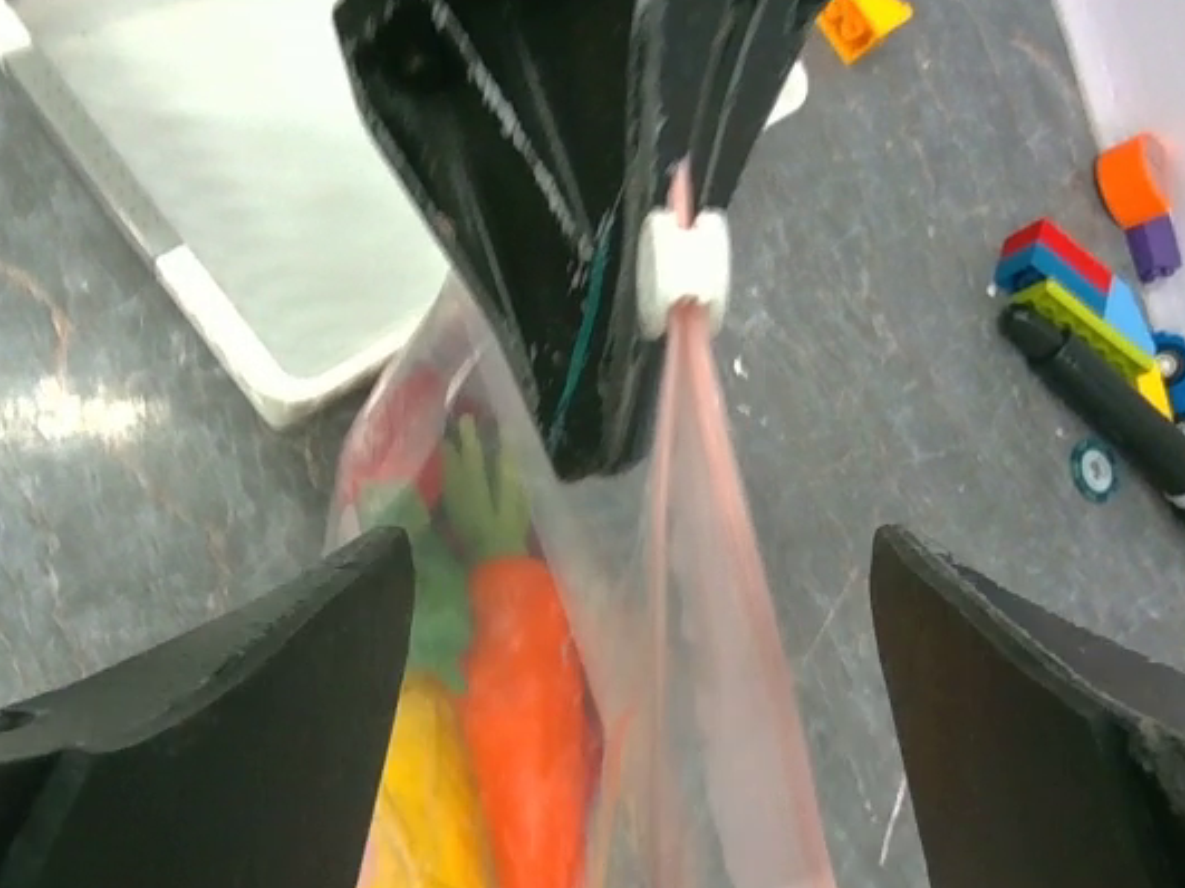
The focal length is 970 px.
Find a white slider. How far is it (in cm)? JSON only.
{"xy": [679, 251], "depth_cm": 14.1}
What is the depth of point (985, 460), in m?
0.56
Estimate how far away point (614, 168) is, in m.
0.14
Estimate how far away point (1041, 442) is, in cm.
59.0
